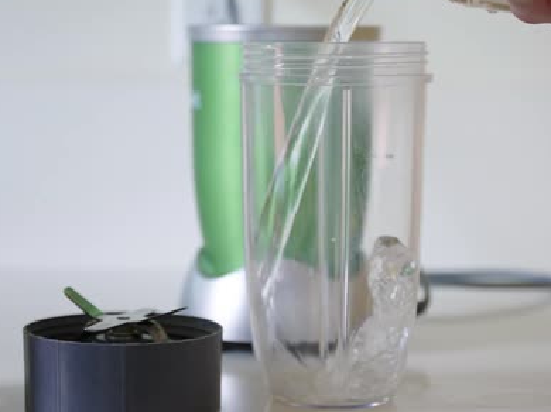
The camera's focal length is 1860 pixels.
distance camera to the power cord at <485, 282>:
1.28 m
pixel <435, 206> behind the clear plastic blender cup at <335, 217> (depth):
0.40 m
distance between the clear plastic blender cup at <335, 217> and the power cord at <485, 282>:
0.38 m
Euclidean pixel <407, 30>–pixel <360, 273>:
0.42 m
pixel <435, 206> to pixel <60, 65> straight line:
0.28 m
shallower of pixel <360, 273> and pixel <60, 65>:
pixel <360, 273>
